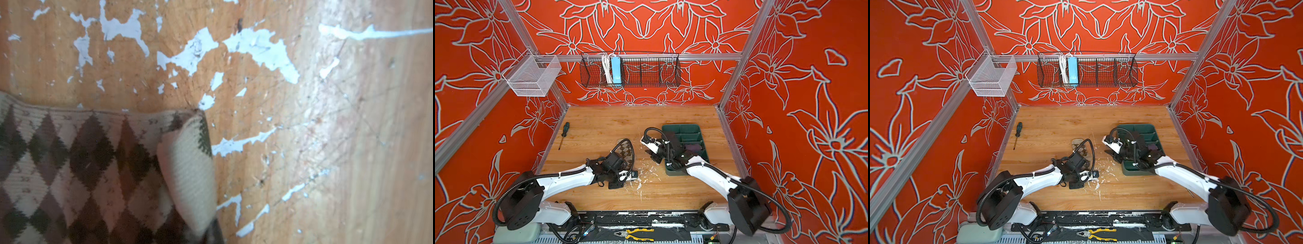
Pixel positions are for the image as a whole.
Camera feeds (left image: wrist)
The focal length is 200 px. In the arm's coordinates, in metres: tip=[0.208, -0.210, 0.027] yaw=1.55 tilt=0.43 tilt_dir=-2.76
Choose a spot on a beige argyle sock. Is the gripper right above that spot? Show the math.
Beige argyle sock: pixel (59, 173)
Going straight down, the gripper lands at: (200, 211)
Offset right in the picture ≈ -0.081 m
Offset up in the picture ≈ 0.016 m
Picture right, in the arm's axes = (cos(yaw), sin(yaw)) = (cos(1.55), sin(1.55)) = (0.021, 1.000)
Picture up, in the arm's axes = (-sin(yaw), cos(yaw)) = (-1.000, 0.021)
Move = offset right × picture right + offset up × picture up = -0.081 × (0.021, 1.000) + 0.016 × (-1.000, 0.021) = (-0.018, -0.081) m
Target = tip + move = (0.208, -0.210) + (-0.018, -0.081) = (0.190, -0.291) m
Distance to move = √((-0.018)² + (-0.081)²) = 0.083 m
Lined up (within 0.02 m)? 0.083 ≥ 0.02, so no
